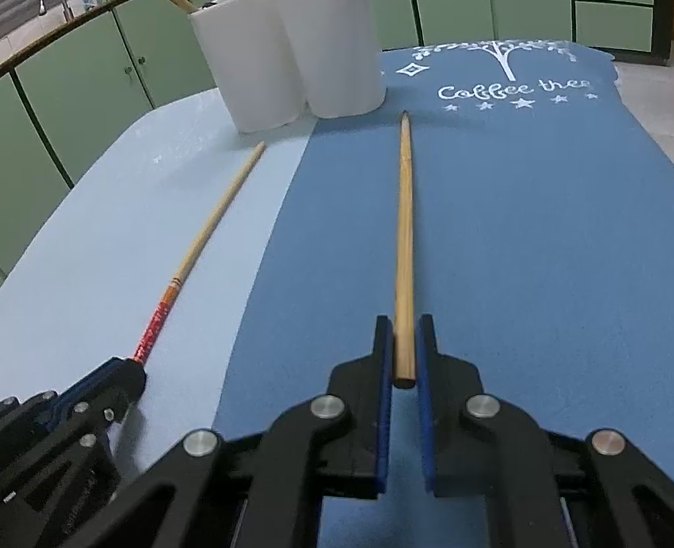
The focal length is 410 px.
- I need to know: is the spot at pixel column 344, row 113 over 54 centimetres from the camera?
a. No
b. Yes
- a
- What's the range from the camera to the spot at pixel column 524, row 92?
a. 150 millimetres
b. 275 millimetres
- b
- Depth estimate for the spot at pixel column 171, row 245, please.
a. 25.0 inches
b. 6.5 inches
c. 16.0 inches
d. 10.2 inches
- d
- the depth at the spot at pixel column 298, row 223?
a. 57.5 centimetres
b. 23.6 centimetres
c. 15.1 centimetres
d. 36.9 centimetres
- b
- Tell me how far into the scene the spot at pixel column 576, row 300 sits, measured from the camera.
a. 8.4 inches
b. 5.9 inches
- b
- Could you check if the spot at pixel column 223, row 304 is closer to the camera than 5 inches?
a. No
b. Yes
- a
